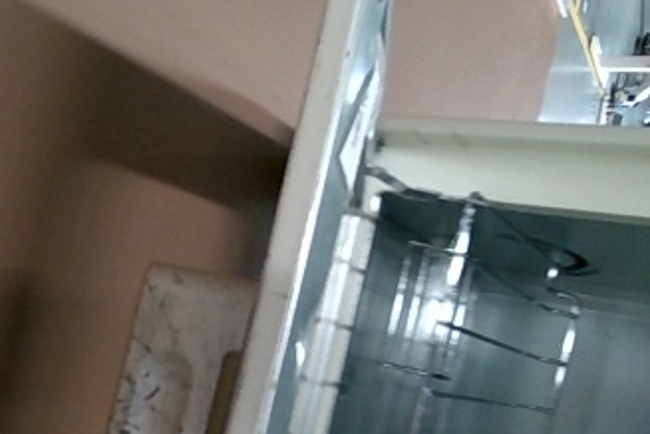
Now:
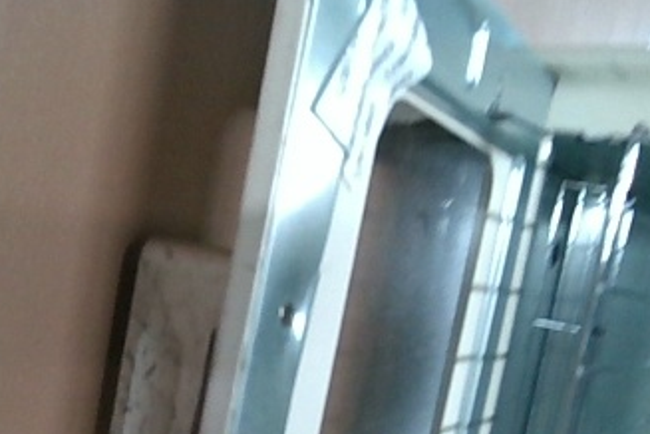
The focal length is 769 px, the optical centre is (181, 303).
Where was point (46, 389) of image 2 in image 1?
out of view
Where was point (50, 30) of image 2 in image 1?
out of view
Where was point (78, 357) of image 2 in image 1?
out of view
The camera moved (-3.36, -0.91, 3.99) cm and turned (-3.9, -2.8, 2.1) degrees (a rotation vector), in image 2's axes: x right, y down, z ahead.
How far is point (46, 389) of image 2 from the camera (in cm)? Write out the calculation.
Match in image 1: out of view, so can't triangulate
Depth ≈ 15.7 cm
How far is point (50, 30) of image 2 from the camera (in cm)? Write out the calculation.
Match in image 1: out of view, so can't triangulate
Depth ≈ 14.1 cm
